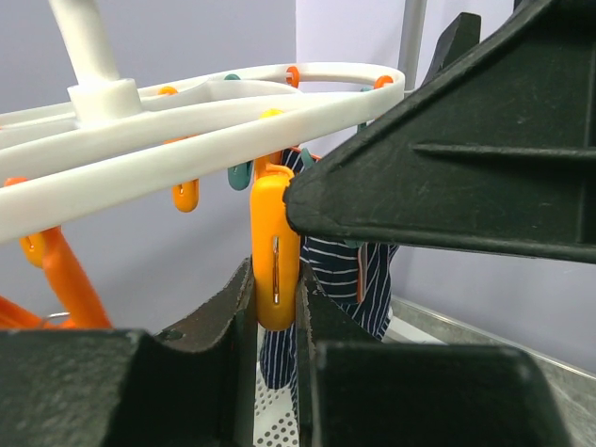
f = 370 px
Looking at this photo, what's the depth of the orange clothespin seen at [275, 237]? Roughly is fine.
about 11 centimetres
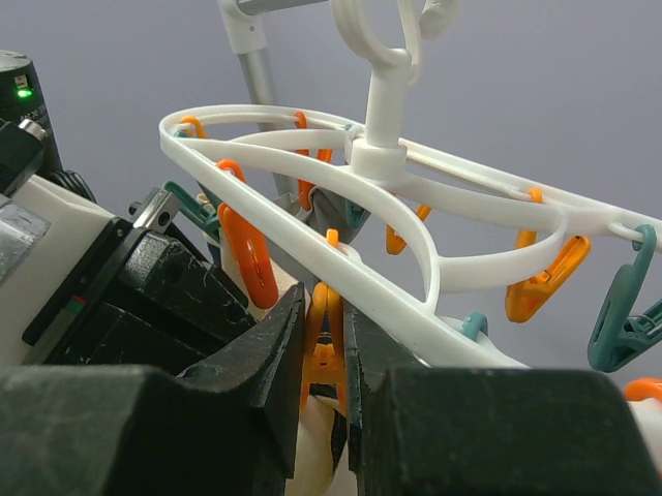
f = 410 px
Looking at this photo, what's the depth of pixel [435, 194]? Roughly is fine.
about 17 centimetres
